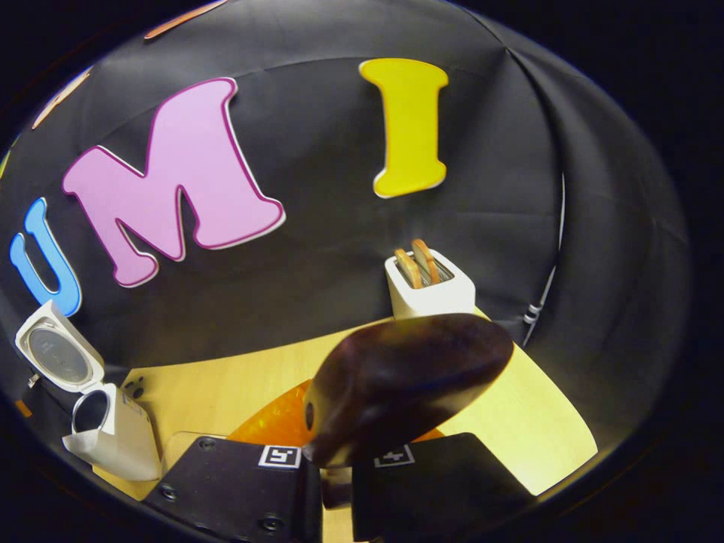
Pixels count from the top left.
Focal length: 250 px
[request] Which is nearer in depth, point [320, 274] or point [406, 160]?
[reply] point [406, 160]
[request] Which lies at a shorter distance from the camera: point [470, 138] or point [256, 196]?
[reply] point [256, 196]
[request] Is the distance from the camera to point [449, 156] smaller than the distance from the camera to point [136, 228]?
[reply] no
[request] How far off is point [449, 156] from point [406, 160]? A rough figure will do. Say it as you would aloud.
[reply] one hundred two millimetres
[request] How far does the camera sit from point [378, 123]? A rough figure will do. Say it as you would aloud.
[reply] three hundred thirteen millimetres
